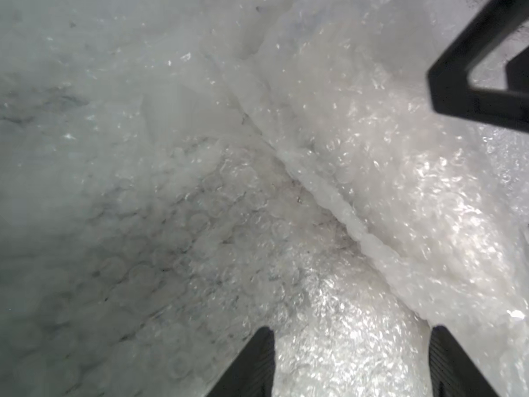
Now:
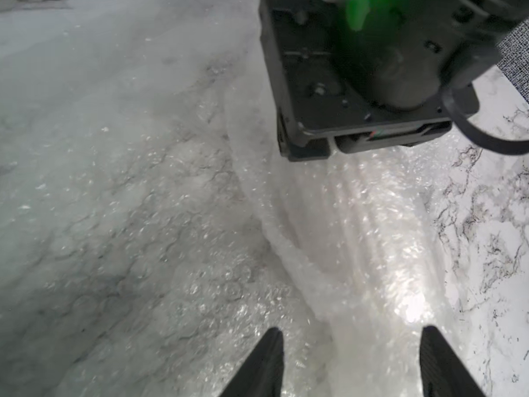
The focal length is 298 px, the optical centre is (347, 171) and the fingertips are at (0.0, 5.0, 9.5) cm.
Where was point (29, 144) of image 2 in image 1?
[108, 78]
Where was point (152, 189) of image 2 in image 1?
[225, 158]
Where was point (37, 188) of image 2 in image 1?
[110, 129]
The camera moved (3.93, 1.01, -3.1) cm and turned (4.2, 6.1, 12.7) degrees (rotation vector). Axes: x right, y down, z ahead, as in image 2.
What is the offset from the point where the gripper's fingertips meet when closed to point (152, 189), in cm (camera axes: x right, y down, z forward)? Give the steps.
Same point in image 1: (225, 158)
Lens distortion: small
With the camera's turn undone = (225, 158) rotated by (-4.2, -6.1, -12.7) degrees = (189, 212)
Disparity in x = 189 - 152 = 37 px
Pixels from centre = 189 - 347 = -158 px
Depth = (focal length * move right - pixels from centre * move ahead) / disparity = (298 * 3.93 - (-158) * (-3.1)) / 37 = (1171.14 - 489.8) / 37 = 681.34 / 37 = 18.4 cm
Right of the camera = (x - centre x) * depth / focal length = (152 - 347) * 18.4 / 298 = -12.0 cm
Down from the camera = (y - centre y) * depth / focal length = (189 - 171) * 18.4 / 298 = 1.1 cm
From the fingertips = (right, down, depth) - fingertips = (-12.0, 1.1, 18.4) - (0.0, 5.0, 9.5) = (-12.0, -3.9, 8.9) cm
Between the fingers? no
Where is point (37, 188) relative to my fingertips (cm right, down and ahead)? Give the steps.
Same point in image 1: (110, 129)
Lens distortion: small, but non-square pixels can throw off triangulation
Depth by eye ≈ 15.8 cm
Right of the camera = (x - centre x) * depth / focal length = (37 - 347) * 15.8 / 298 = -16.4 cm
Down from the camera = (y - centre y) * depth / focal length = (188 - 171) * 15.8 / 298 = 0.9 cm
From the fingertips = (right, down, depth) - fingertips = (-16.4, 0.9, 15.8) - (0.0, 5.0, 9.5) = (-16.4, -4.1, 6.3) cm
Between the fingers? no
